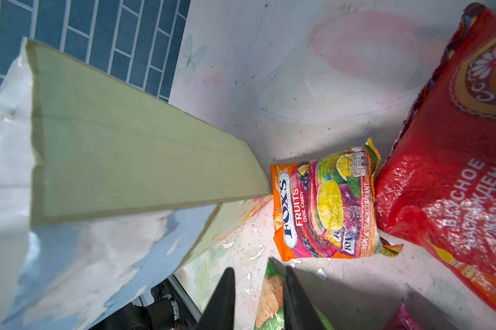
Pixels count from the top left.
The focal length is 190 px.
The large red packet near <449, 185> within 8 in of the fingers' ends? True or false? true
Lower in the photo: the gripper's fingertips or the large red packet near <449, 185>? the gripper's fingertips
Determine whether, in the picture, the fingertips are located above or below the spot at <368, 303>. above
